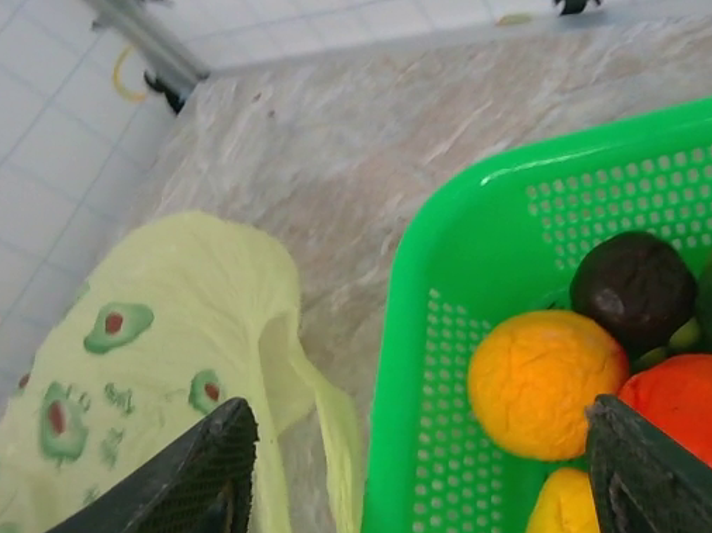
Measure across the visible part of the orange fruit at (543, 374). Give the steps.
Actual span ≈ 7.1 cm
Edge pixels: (502, 446), (579, 315)
Apparent span = √((579 − 502)² + (446 − 315)²) = 152 px
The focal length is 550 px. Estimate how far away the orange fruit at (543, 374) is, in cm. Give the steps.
Depth = focal length × actual span ÷ apparent span = 550 × 7.1 ÷ 152 = 25.7 cm
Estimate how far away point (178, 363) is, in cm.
43.8
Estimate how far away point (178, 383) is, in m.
0.435
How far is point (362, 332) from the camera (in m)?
0.404
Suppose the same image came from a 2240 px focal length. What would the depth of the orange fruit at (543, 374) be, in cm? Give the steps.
Depth = focal length × actual span ÷ apparent span = 2240 × 7.1 ÷ 152 = 104.6 cm
